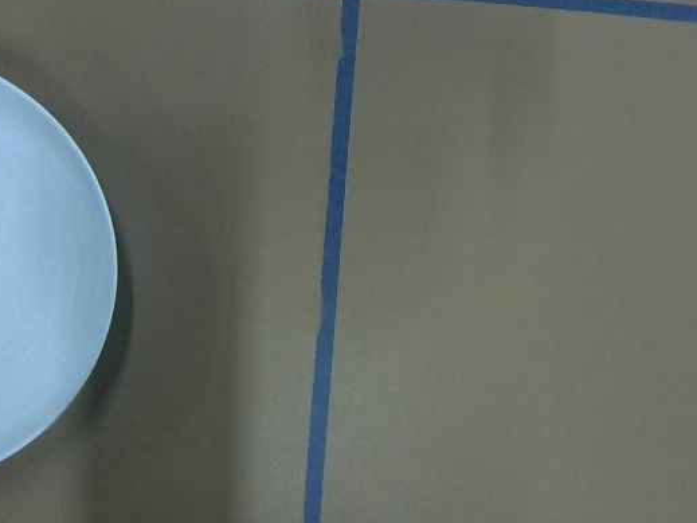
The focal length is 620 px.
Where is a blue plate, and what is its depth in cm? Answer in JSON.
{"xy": [36, 248], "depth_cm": 34.8}
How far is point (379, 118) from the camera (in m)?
0.36
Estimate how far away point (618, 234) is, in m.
0.37
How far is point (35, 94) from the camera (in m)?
0.35
